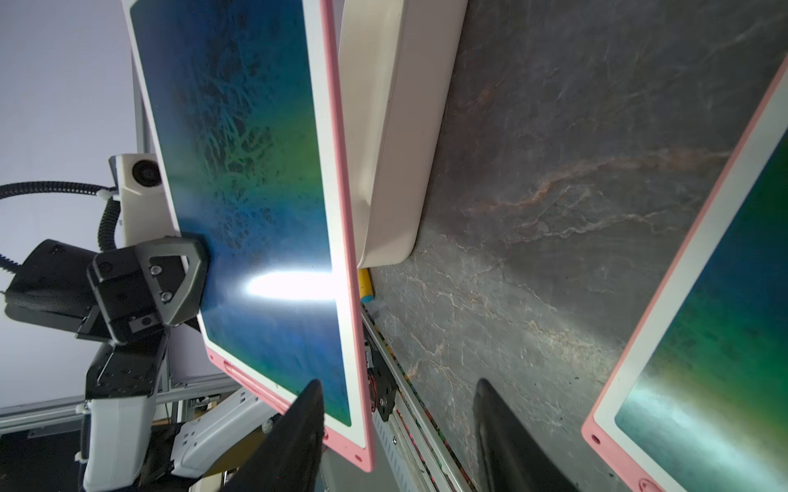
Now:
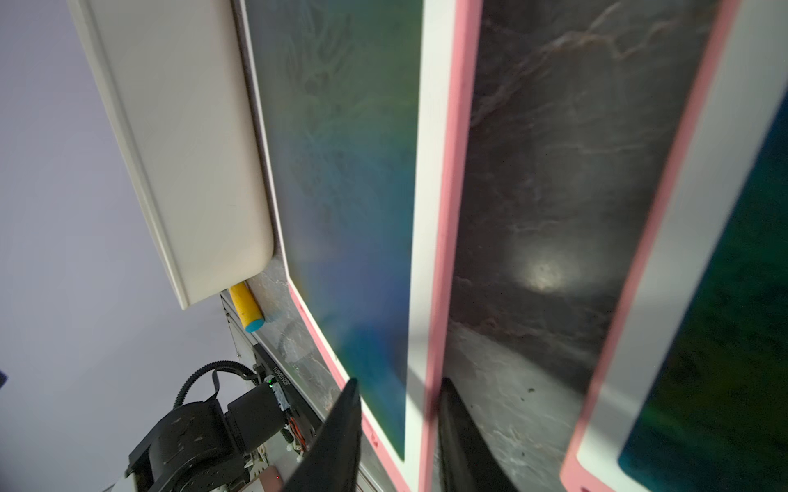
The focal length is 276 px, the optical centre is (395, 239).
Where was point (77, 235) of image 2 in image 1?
hidden
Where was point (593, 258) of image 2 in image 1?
[626, 313]
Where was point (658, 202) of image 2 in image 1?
[658, 296]
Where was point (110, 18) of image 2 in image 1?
[394, 116]
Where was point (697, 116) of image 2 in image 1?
[678, 266]
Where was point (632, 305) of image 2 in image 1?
[639, 339]
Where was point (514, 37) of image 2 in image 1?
[611, 205]
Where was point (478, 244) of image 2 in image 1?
[567, 291]
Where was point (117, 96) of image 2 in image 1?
[381, 152]
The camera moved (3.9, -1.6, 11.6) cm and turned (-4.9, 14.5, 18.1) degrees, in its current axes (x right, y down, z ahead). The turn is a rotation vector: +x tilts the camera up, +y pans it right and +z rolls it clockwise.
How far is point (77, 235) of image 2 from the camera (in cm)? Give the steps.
Match in image 1: hidden, so can't triangulate
Depth by eye ≈ 42.6 cm
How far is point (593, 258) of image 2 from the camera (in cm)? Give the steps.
Match in image 1: (626, 313)
Lens distortion: small
With the camera's turn undone = (626, 313) rotated by (4.9, -14.5, -18.1) degrees = (531, 226)
Disparity in x = 531 - 593 = -62 px
Pixels from centre = 531 - 395 = 136 px
Depth = (focal length × move right - pixels from centre × move ahead) / disparity = (276 × 3.9 - 136 × 11.6) / (-62) = (1076.4 - 1577.6) / (-62) = -501.2 / (-62) = 8.1 cm
